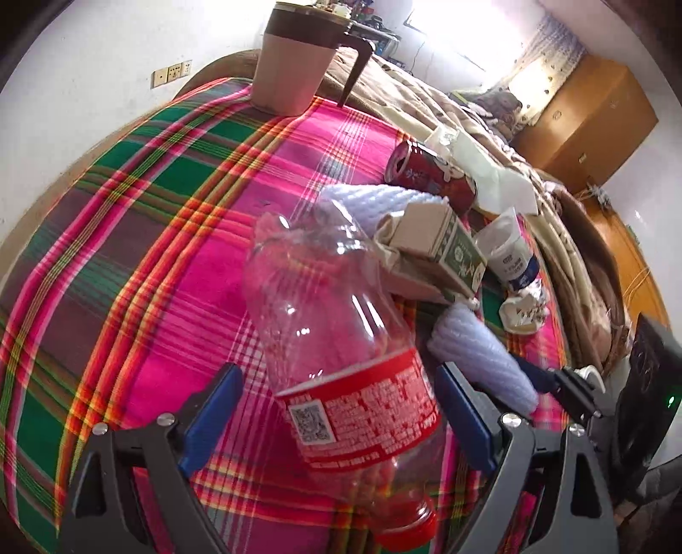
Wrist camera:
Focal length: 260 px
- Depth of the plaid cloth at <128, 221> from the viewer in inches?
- Around 4.7 inches
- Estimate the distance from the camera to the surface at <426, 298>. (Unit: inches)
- Around 6.2 inches
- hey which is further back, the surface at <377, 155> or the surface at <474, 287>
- The surface at <377, 155>
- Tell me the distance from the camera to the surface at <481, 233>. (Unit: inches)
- Around 9.2 inches
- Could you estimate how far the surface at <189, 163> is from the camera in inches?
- Around 6.1 inches
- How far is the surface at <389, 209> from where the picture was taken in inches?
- Around 6.3 inches
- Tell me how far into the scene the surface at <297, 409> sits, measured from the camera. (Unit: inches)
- Around 3.4 inches
